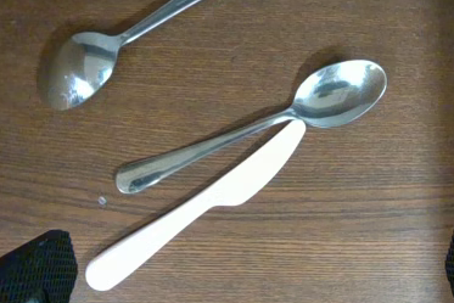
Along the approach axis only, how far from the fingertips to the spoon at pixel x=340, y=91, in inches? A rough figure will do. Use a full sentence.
Only counting the approach direction, the spoon at pixel x=340, y=91 is forward of the fingertip plane by 7 inches.
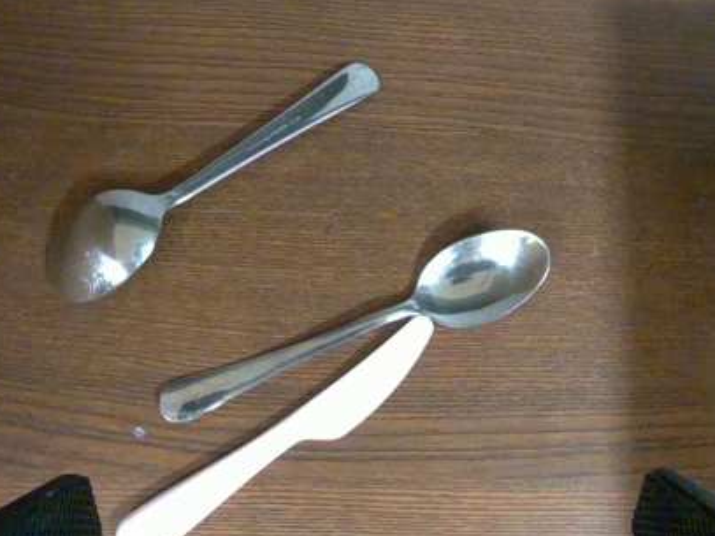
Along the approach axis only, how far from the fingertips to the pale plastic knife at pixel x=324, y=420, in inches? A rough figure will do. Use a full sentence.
Only counting the approach direction, the pale plastic knife at pixel x=324, y=420 is forward of the fingertip plane by 6 inches.
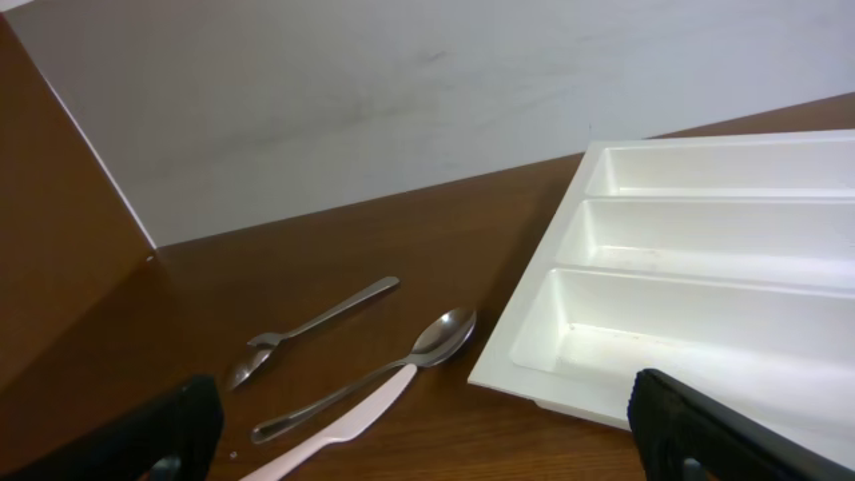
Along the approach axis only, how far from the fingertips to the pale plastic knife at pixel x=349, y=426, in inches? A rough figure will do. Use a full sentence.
Only counting the approach direction, the pale plastic knife at pixel x=349, y=426 is forward of the fingertip plane by 6 inches.
